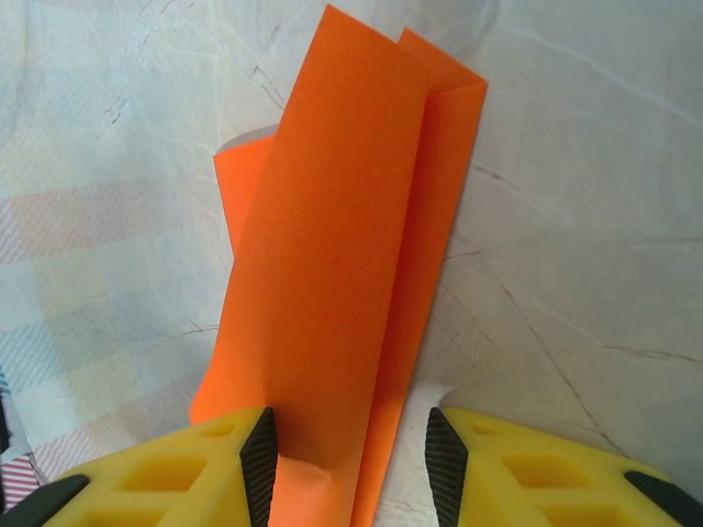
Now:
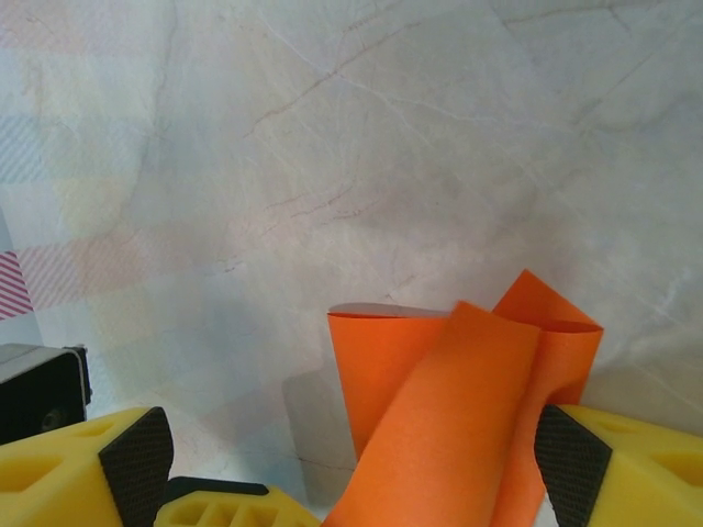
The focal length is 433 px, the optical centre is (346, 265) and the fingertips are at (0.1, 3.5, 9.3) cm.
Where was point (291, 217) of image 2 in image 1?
[161, 14]
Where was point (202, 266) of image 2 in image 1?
[93, 128]
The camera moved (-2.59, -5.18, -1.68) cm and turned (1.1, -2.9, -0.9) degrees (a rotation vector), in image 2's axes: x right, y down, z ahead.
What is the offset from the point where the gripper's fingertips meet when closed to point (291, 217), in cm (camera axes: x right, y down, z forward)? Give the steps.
Same point in image 1: (161, 14)
Lens distortion: small
Without the rotation = (161, 14) rotated by (-1.1, 2.9, 0.9) degrees = (192, 27)
Parallax in y = 27 - 217 = -190 px
Pixels from centre = 27 - 265 = -238 px
Depth = (focal length * move down - pixels from centre * move ahead) / parallax = (433 * (-5.18) - (-238) * (-1.68)) / (-190) = (-2242.94 - 399.84) / (-190) = -2642.78 / (-190) = 13.9 cm
Right of the camera = (x - centre x) * depth / focal length = (291 - 346) * 13.9 / 433 = -1.8 cm
Down from the camera = (y - centre y) * depth / focal length = (217 - 265) * 13.9 / 433 = -1.5 cm
Offset = (right, down, depth) - fingertips = (-1.8, -1.5, 13.9) - (0.1, 3.5, 9.3) = (-1.9, -5.0, 4.6) cm
Between the fingers? no
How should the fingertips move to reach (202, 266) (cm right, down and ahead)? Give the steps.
Same point in image 1: (93, 128)
Lens distortion: small
Without the rotation = (93, 128) rotated by (-1.1, 2.9, 0.9) degrees = (125, 137)
Parallax in y = 137 - 266 = -129 px
Pixels from centre = 137 - 265 = -128 px
Depth = (focal length * move down - pixels from centre * move ahead) / parallax = (433 * (-5.18) - (-128) * (-1.68)) / (-129) = (-2242.94 - 215.04) / (-129) = -2457.98 / (-129) = 19.1 cm
Right of the camera = (x - centre x) * depth / focal length = (202 - 346) * 19.1 / 433 = -6.4 cm
Down from the camera = (y - centre y) * depth / focal length = (266 - 265) * 19.1 / 433 = 0.0 cm
Offset = (right, down, depth) - fingertips = (-6.4, 0.0, 19.1) - (0.1, 3.5, 9.3) = (-6.5, -3.5, 9.8) cm
Between the fingers? no
